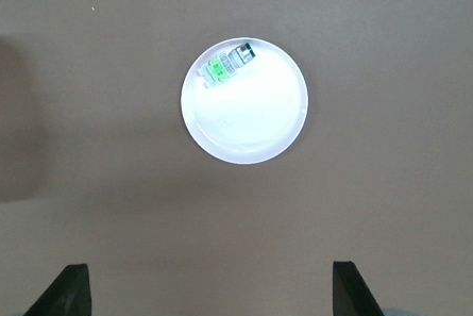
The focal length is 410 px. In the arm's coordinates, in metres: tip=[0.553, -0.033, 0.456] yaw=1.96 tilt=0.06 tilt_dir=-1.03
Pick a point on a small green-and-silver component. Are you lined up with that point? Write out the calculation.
Small green-and-silver component: at (222, 66)
Where the gripper would land: (245, 122)
Offset right in the image ≈ -0.030 m
Offset up in the image ≈ 0.083 m
Image right, in the arm's axes = (cos(yaw), sin(yaw)) = (cos(1.96), sin(1.96)) = (-0.379, 0.925)
Image up, in the arm's axes = (-sin(yaw), cos(yaw)) = (-0.925, -0.379)
Move = offset right * image right + offset up * image up = -0.030 * (-0.379, 0.925) + 0.083 * (-0.925, -0.379) = (-0.065, -0.059) m
Goal = tip + move = (0.553, -0.033) + (-0.065, -0.059) = (0.488, -0.092) m
Distance to move = sqrt((-0.065)^2 + (-0.059)^2) = 0.088 m
Lined up (within 0.02 m)? 0.088 >= 0.02, so no
